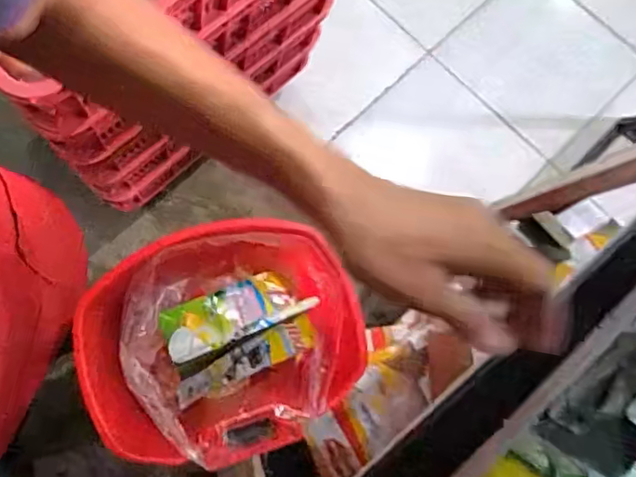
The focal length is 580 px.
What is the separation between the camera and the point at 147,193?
1.223m

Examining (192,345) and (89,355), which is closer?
(89,355)

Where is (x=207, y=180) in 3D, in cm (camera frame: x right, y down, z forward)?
(-27.6, -14.2, 143.1)

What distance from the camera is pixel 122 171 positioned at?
0.989 metres

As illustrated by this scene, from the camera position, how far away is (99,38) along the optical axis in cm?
33.4

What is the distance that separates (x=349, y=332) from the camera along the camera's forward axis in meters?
0.849

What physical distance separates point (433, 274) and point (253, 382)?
2.050 feet

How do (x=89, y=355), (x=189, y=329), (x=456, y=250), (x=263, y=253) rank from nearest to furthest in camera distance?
(x=456, y=250) < (x=89, y=355) < (x=189, y=329) < (x=263, y=253)

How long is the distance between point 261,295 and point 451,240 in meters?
0.605

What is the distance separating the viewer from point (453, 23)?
1616mm

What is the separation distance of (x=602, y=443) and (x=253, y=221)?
0.471 meters

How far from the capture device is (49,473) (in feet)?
4.399

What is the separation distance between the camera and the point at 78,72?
0.357 metres

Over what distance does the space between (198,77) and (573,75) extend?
1.541 metres

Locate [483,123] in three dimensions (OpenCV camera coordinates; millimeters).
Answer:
(409, -301, 1582)

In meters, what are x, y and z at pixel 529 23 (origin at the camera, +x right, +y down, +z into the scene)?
(0.567, -0.594, 1.684)

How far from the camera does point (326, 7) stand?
1.062 metres

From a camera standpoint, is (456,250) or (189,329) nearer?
(456,250)

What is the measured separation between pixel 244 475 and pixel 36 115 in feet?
2.002

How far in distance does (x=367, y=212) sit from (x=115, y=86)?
0.179m

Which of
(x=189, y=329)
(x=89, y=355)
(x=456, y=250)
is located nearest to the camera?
(x=456, y=250)

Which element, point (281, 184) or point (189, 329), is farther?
point (189, 329)

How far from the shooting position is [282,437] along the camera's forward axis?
81.7 centimetres
